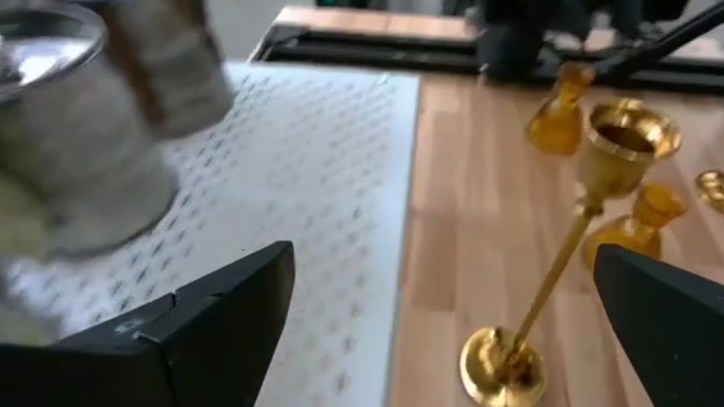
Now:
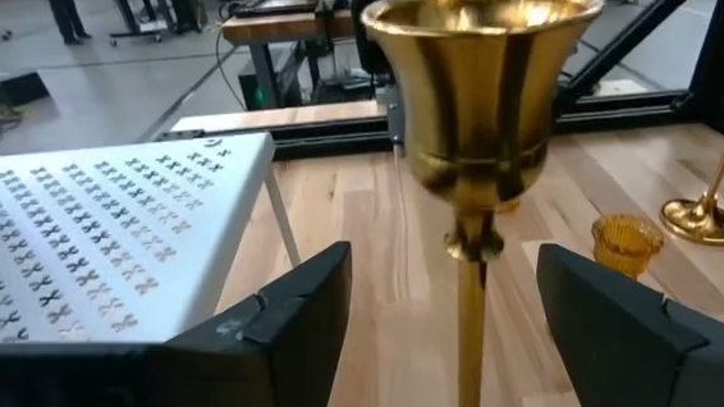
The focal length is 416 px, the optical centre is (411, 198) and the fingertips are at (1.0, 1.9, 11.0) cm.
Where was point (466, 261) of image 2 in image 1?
[583, 217]
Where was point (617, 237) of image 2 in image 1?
[654, 198]
